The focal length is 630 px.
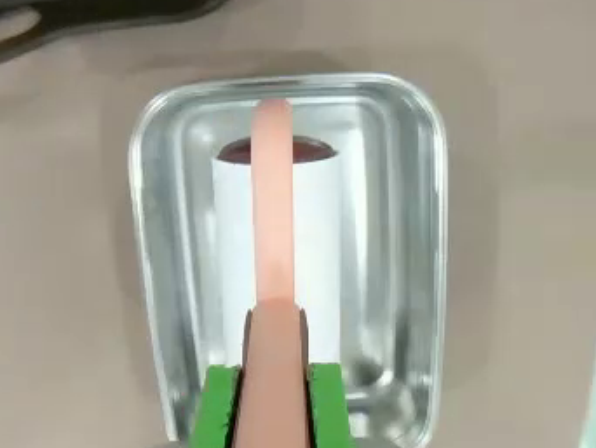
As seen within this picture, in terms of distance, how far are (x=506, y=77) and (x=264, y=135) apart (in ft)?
0.587

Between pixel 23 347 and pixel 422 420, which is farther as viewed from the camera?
pixel 23 347

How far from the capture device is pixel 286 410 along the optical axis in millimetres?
127

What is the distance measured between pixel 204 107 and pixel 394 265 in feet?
0.401

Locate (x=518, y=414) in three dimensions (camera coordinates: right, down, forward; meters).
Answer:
(0.133, 0.113, 0.352)

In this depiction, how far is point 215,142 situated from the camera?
0.975ft

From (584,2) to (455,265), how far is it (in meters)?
0.157

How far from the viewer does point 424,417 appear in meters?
0.283

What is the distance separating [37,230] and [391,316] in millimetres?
189

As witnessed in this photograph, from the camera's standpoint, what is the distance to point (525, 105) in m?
0.308

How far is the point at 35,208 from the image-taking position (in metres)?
0.306

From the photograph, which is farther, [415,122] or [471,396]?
[471,396]

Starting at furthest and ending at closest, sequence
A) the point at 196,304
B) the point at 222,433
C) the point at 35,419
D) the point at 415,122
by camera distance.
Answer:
the point at 35,419
the point at 196,304
the point at 415,122
the point at 222,433

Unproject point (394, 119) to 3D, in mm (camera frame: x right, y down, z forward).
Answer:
(46, -49, 295)

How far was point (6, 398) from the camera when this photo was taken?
0.330 m

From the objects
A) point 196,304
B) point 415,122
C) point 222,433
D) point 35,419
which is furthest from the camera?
point 35,419

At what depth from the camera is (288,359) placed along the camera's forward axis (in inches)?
5.70

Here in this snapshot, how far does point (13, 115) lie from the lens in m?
0.293

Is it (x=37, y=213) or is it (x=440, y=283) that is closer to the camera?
(x=440, y=283)

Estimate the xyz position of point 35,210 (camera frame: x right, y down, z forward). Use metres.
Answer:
(-0.134, -0.008, 0.306)

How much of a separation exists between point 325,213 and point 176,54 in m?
0.138

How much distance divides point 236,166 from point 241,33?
123mm

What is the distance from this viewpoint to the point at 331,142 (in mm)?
304
